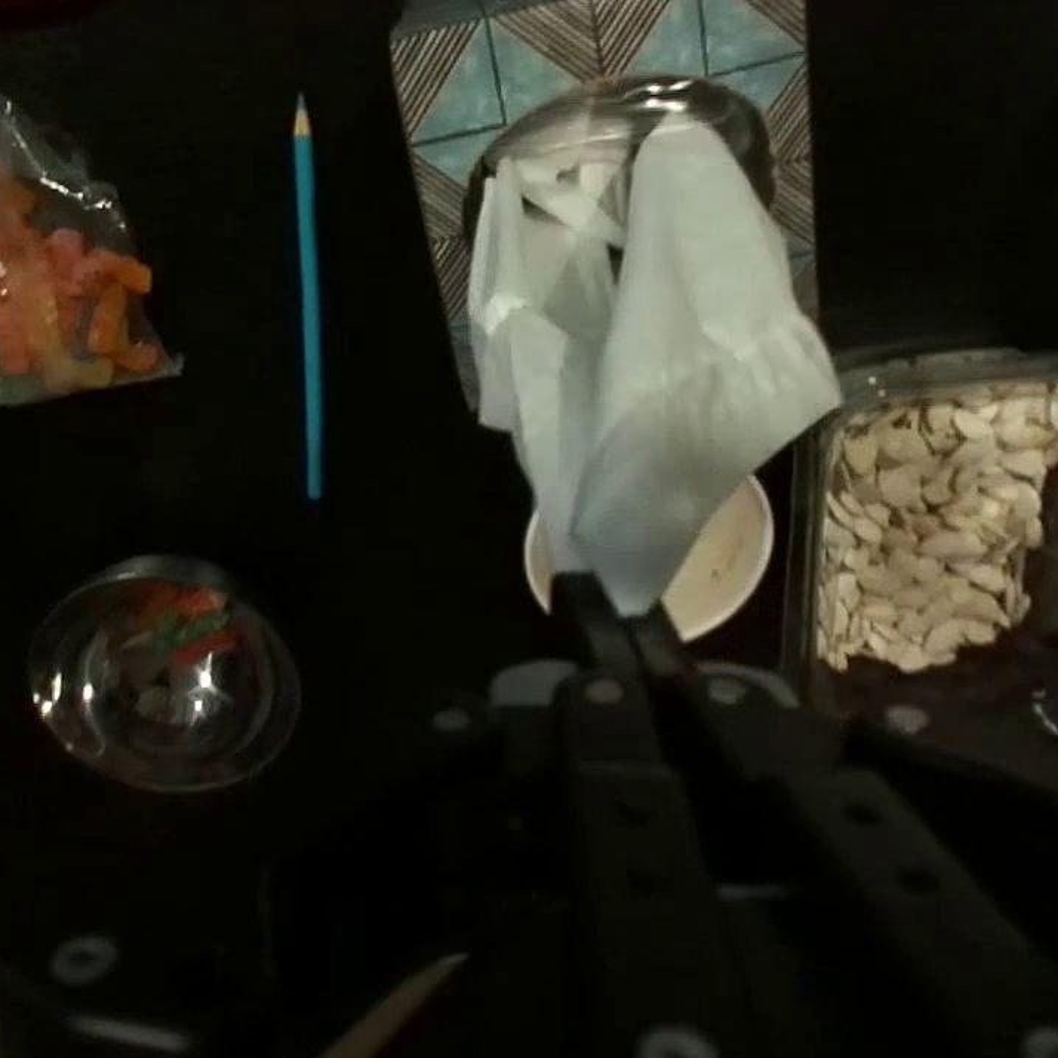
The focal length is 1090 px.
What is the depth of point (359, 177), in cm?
43.6
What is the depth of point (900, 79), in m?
0.414
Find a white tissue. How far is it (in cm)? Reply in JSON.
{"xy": [617, 431], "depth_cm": 15.0}
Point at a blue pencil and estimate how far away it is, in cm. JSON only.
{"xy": [301, 128], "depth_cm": 42.5}
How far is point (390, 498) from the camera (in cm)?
50.6
